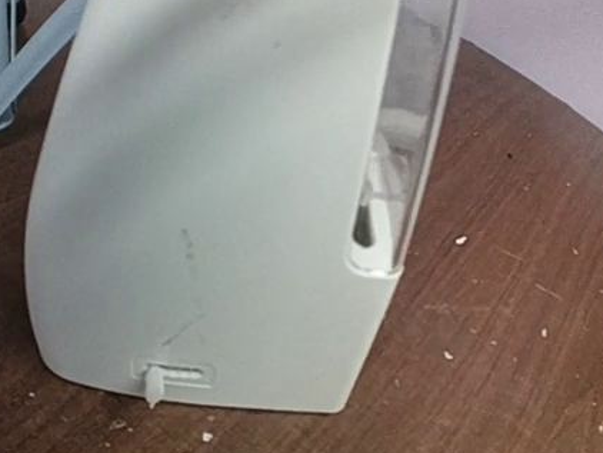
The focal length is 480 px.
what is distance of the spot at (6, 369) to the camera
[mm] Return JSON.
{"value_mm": 131}
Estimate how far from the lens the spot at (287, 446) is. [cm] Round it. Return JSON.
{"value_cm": 14}
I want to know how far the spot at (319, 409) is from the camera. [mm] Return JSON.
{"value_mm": 149}
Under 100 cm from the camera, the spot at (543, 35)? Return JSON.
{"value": true}
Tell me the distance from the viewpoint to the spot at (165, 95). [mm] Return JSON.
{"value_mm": 86}
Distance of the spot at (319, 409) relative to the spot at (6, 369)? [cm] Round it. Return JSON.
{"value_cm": 10}
